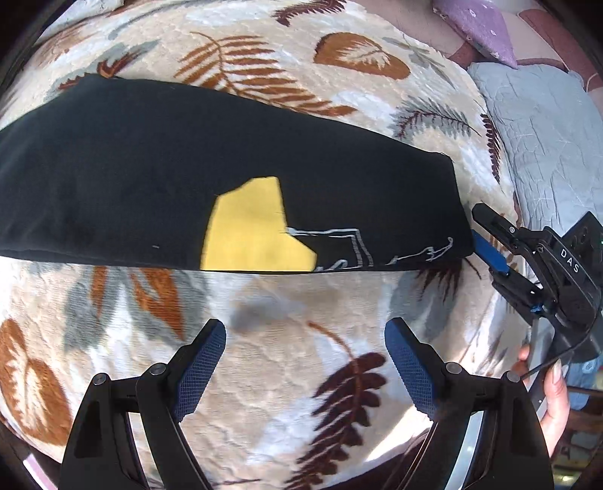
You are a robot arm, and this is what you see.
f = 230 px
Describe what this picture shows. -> A folded black cloth item with a yellow patch and white line drawing lies on a leaf-patterned quilt, with black gripper jaws at the bottom and another hand-held gripper at the right.
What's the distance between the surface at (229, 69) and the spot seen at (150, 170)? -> Approx. 113mm
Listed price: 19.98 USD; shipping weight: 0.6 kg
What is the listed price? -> 19.98 USD
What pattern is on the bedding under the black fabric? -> Brown and grey leaves and ferns
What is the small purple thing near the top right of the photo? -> It looks like a small purple pillow or cushion with light specks on it.
